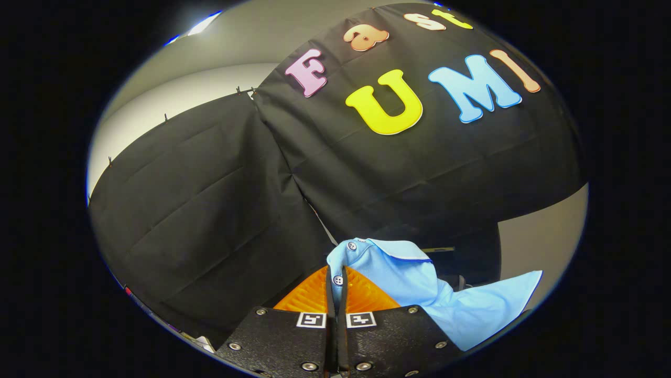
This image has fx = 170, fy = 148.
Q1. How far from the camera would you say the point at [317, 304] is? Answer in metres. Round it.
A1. 0.08 m

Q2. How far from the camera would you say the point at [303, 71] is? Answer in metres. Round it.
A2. 0.71 m

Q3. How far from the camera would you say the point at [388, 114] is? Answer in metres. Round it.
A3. 0.67 m

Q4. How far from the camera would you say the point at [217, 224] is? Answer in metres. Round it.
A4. 0.61 m

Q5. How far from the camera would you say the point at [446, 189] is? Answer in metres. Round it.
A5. 0.68 m

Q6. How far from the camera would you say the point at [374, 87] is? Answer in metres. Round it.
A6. 0.63 m

